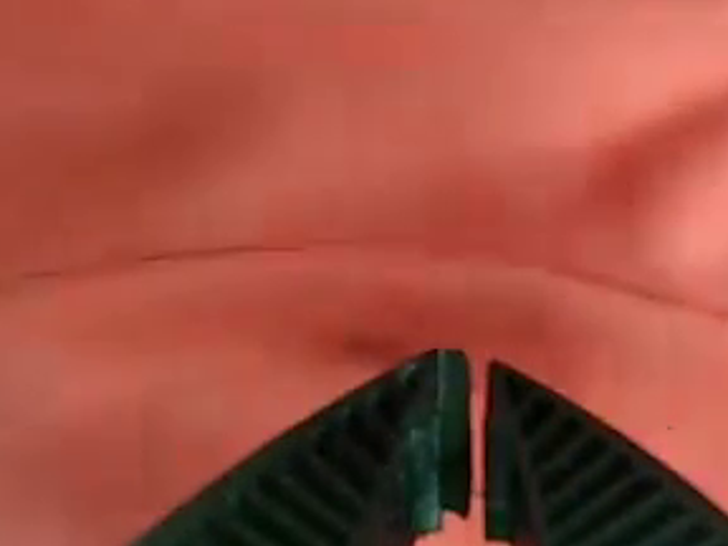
nearer item, the spot at pixel (x=691, y=64) vs the spot at pixel (x=562, y=499): The spot at pixel (x=562, y=499)
the spot at pixel (x=527, y=425) depth from viewpoint: 11 cm
more distant of the spot at pixel (x=544, y=178) / the spot at pixel (x=309, y=544): The spot at pixel (x=544, y=178)
depth at the spot at pixel (x=208, y=34): 13 cm
the spot at pixel (x=653, y=142) depth: 13 cm
Euclidean the spot at pixel (x=527, y=425)–the spot at pixel (x=653, y=142): 4 cm
